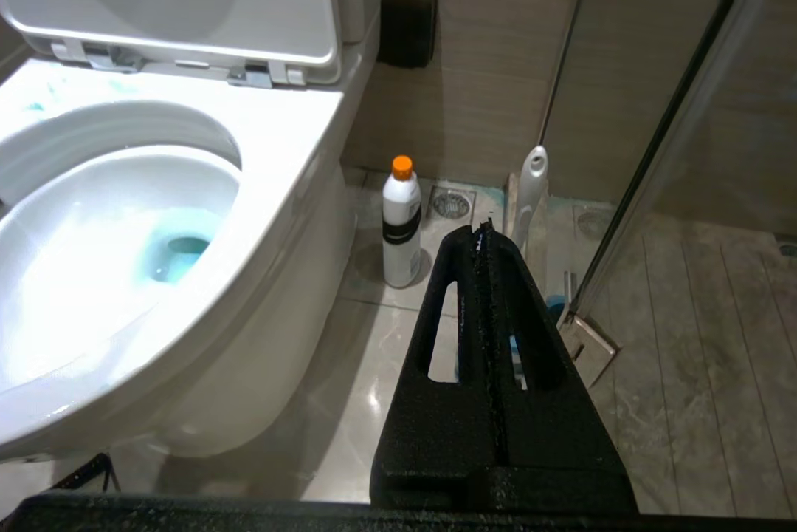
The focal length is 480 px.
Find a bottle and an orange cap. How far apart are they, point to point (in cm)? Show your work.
Bottle: at (400, 191), depth: about 72.1 cm
Orange cap: at (403, 161), depth: about 71.4 cm
Offset in the image plane: about 4.4 cm
Depth offset = 72.1 - 71.4 = 0.7 cm
Straight-line distance = sqrt(offset in the image plane^2 + depth offset^2) = sqrt(4.4^2 + 0.7^2) = 4.5 cm
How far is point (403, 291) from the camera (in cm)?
88.2
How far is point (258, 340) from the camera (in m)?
0.61
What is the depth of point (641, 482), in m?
0.67
